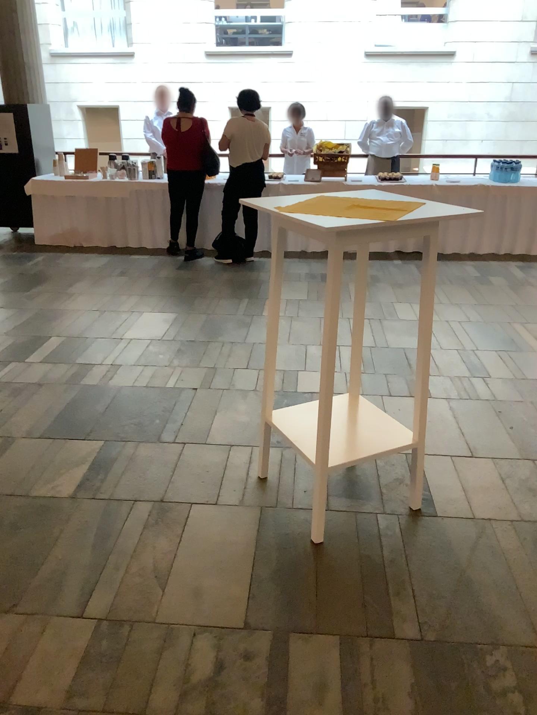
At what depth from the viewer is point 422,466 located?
103 inches

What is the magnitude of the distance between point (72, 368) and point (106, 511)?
1.51m

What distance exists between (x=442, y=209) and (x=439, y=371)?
174 centimetres

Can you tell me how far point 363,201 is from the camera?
208cm

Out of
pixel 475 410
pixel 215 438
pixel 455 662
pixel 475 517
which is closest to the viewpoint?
pixel 455 662

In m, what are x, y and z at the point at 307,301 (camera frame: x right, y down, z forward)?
(0.31, -0.43, 4.78)

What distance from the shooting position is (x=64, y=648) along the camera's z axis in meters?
1.77

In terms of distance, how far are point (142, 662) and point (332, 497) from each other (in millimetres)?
1018

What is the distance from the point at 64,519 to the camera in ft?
7.59

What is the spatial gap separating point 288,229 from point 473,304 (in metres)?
3.29

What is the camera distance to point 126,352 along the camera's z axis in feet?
12.8

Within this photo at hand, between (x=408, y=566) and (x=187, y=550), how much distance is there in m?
0.79

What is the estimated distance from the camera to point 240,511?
2.38 m

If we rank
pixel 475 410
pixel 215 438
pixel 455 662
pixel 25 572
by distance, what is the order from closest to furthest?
1. pixel 455 662
2. pixel 25 572
3. pixel 215 438
4. pixel 475 410

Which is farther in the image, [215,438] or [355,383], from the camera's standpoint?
[215,438]

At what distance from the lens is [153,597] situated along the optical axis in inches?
76.7

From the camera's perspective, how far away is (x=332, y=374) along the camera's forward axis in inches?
85.0

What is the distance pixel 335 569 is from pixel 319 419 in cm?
54

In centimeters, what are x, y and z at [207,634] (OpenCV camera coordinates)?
(-19, 85, 181)

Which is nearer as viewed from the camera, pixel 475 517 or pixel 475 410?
pixel 475 517

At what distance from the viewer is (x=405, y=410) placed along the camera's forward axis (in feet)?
10.9

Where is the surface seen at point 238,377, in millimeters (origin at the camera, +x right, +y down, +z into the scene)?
(-191, 130, 3557)

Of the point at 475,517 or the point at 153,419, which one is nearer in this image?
the point at 475,517
